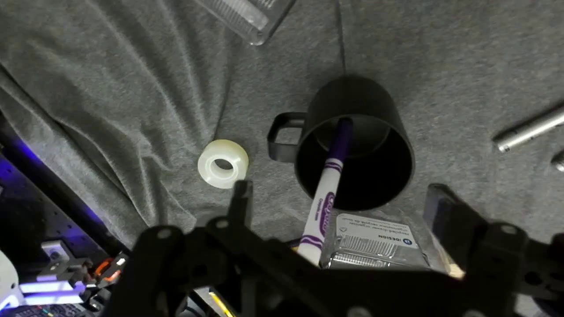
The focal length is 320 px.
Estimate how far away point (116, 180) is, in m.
0.386
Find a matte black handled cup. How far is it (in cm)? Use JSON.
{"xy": [379, 167], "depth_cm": 27.9}
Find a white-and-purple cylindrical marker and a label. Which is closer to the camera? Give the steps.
White-and-purple cylindrical marker: pixel (310, 247), depth ≈ 21.5 cm
Label: pixel (355, 226), depth ≈ 35.5 cm
Comparison: 21.5 < 35.5
Answer: white-and-purple cylindrical marker
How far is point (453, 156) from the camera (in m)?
0.334
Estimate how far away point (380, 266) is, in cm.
33.5
